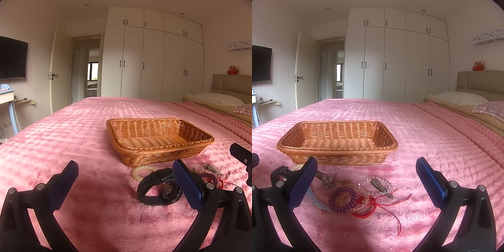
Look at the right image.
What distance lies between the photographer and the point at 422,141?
42.9 cm

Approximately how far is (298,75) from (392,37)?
6.436 feet

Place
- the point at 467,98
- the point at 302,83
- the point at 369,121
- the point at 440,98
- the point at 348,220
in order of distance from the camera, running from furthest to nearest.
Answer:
the point at 302,83 → the point at 440,98 → the point at 467,98 → the point at 369,121 → the point at 348,220

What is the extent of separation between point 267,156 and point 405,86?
2199 millimetres

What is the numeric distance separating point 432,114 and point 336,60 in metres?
3.880

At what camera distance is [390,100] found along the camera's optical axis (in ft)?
7.128

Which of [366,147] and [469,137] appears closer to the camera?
[366,147]

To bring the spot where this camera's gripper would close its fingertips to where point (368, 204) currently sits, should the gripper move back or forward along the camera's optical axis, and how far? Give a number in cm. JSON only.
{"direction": "forward", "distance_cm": 4.2}

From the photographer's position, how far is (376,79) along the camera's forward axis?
204.2cm

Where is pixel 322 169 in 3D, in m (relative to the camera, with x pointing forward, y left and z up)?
(0.239, 0.126, -0.101)

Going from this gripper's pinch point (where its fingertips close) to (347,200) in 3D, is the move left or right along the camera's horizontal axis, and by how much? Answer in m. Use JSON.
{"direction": "left", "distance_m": 0.040}

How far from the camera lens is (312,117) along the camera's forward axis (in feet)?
1.961

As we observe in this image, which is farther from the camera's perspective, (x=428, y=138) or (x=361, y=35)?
(x=361, y=35)

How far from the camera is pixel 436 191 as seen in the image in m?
0.067

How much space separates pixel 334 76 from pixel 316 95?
1304mm

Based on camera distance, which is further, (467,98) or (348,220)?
(467,98)

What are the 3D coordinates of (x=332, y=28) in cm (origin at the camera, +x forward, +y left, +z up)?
(204.4, 104.4, 239.9)

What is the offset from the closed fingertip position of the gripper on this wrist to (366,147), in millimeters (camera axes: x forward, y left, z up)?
(215, 23, -25)

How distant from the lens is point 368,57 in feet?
6.243

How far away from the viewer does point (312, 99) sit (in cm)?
259.3

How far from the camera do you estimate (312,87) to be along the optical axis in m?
2.526

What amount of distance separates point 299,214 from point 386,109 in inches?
35.26

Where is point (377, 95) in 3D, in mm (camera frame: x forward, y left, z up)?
(2139, 1, 553)

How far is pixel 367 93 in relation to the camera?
2.118 m

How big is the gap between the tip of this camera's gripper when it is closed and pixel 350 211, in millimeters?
108

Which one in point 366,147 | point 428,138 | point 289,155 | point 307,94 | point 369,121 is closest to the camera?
point 289,155

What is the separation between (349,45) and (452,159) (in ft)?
7.558
